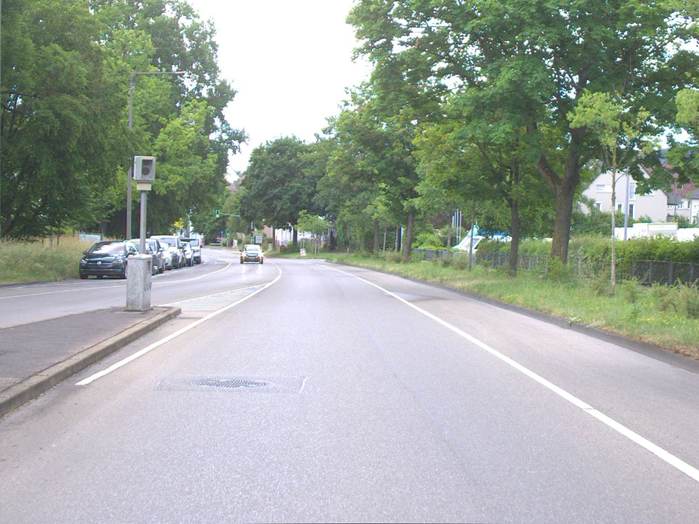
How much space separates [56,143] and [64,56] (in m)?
10.6

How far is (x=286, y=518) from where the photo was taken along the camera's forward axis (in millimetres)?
8201

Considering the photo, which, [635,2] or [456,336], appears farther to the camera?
[635,2]

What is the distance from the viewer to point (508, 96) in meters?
39.3

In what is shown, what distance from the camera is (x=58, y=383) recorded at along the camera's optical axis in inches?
563

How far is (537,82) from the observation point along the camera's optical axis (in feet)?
123

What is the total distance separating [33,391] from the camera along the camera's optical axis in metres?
13.1

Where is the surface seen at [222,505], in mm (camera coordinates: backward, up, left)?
(-8568, -1386, 725)

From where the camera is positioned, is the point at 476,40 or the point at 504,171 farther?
the point at 504,171

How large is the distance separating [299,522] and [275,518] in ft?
0.66

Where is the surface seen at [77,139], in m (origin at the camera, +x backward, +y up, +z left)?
(-66.41, 5.40, 12.05)

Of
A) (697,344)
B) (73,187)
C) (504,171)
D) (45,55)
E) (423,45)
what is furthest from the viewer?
(73,187)

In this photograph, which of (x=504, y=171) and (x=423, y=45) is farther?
(x=504, y=171)

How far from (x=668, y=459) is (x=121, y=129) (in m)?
58.8

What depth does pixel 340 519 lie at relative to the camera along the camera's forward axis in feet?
26.4

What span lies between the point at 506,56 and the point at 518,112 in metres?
5.53

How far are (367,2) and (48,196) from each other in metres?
26.2

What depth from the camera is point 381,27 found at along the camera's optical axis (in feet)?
141

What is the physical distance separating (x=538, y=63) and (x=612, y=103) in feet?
20.8

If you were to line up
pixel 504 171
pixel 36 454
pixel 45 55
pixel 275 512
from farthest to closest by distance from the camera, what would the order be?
pixel 45 55 > pixel 504 171 > pixel 36 454 > pixel 275 512

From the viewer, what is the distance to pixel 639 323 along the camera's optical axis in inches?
883

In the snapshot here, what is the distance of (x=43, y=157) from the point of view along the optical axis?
68.0 m

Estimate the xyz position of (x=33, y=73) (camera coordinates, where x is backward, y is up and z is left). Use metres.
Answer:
(-53.43, 6.67, 11.27)
